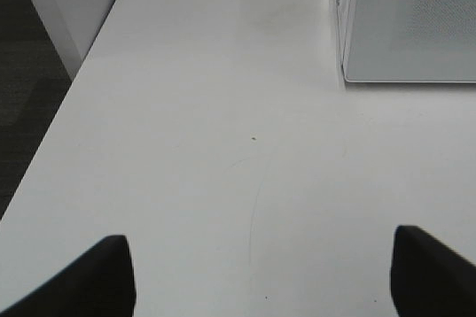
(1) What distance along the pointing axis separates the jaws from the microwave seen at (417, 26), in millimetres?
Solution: Approx. 375 mm.
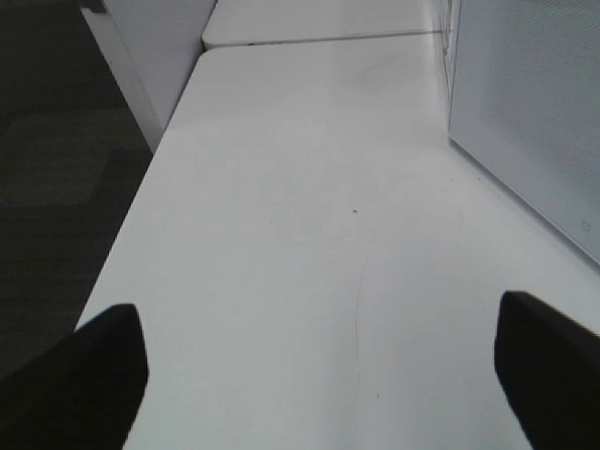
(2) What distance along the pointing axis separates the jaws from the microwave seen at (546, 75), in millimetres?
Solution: Approx. 282 mm.
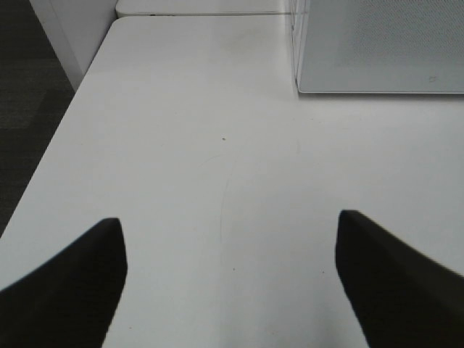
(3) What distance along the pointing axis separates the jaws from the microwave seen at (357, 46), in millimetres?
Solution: Approx. 375 mm.
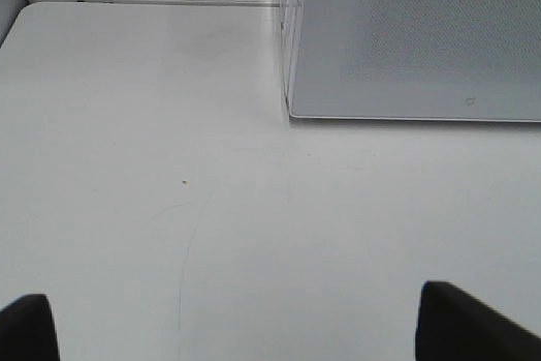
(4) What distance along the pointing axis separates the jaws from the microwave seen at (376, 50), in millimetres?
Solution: Approx. 381 mm.
